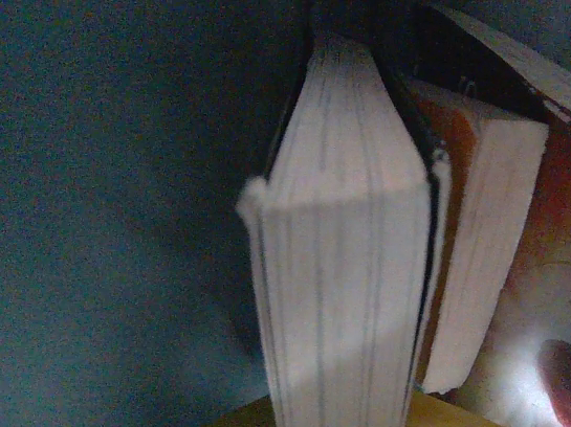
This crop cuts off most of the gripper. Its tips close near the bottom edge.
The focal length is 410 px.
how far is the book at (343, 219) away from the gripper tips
64 millimeters
